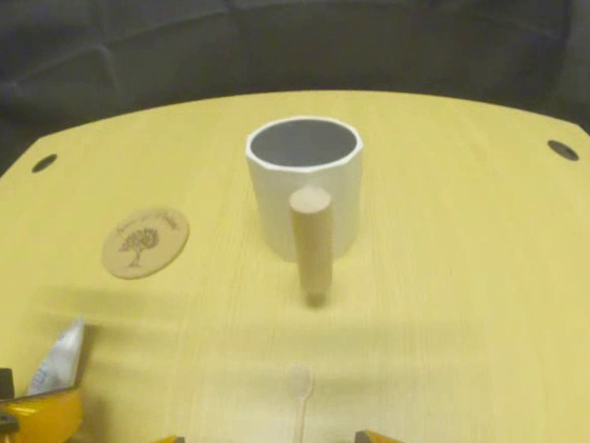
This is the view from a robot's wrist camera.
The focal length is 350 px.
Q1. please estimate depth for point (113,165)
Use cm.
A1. 41.0 centimeters

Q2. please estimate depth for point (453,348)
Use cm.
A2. 19.5 centimeters

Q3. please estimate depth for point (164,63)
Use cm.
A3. 58.8 centimeters

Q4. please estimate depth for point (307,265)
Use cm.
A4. 19.5 centimeters

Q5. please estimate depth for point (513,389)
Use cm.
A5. 16.6 centimeters

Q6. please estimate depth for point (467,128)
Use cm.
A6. 42.1 centimeters

